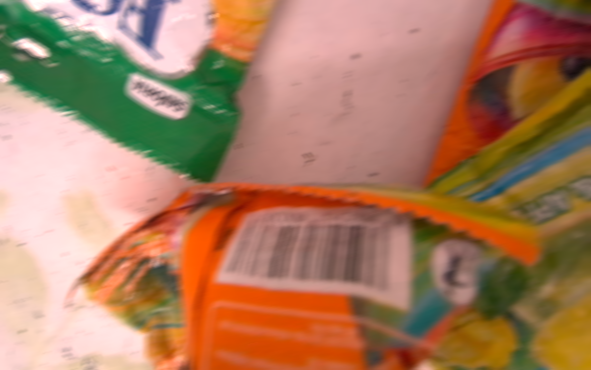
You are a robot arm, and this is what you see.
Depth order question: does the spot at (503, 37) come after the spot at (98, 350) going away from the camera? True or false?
False.
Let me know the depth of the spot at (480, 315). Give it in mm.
106
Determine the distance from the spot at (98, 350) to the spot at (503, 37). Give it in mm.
200
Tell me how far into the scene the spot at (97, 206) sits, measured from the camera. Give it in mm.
130
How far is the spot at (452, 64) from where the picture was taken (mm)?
127
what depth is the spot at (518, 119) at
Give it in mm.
111
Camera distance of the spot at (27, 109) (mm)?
119
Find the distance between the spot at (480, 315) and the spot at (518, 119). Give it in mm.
58
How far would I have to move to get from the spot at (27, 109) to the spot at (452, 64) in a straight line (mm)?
169
